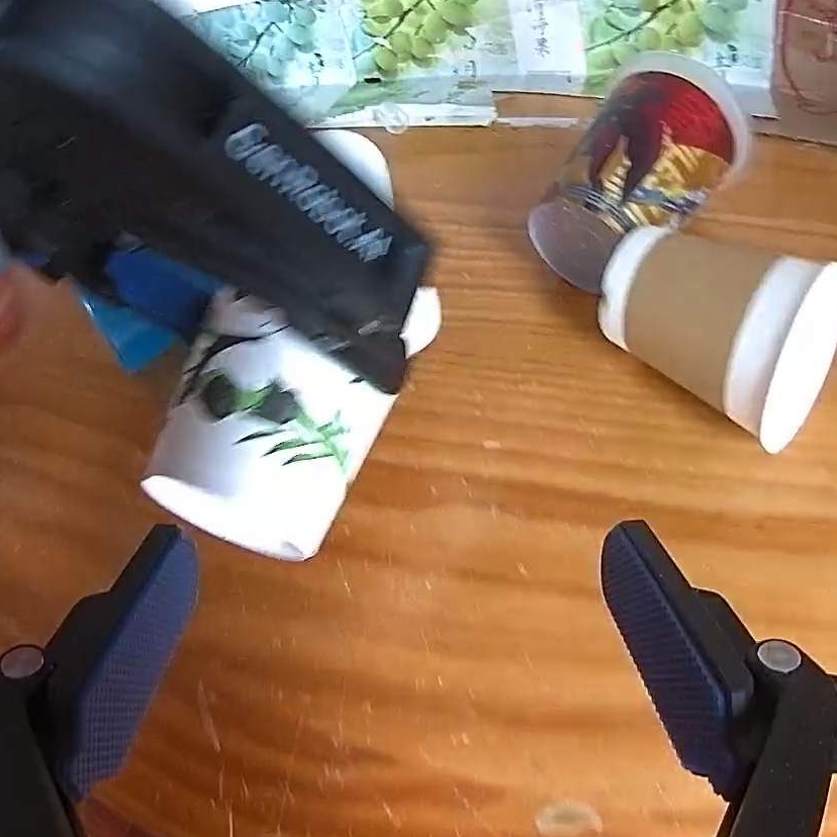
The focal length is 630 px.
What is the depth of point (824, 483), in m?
0.19
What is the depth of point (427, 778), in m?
0.16
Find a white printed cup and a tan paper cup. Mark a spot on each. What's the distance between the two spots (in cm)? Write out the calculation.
White printed cup: at (272, 427), depth ~ 15.1 cm
Tan paper cup: at (744, 327), depth ~ 18.3 cm
Gap in the image plane ~ 14.6 cm
Depth gap = 18.3 - 15.1 = 3.2 cm
Distance = sqrt(gap in the image plane**2 + depth gap**2) = sqrt(14.6**2 + 3.2**2) = 14.9 cm
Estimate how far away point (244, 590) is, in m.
0.21
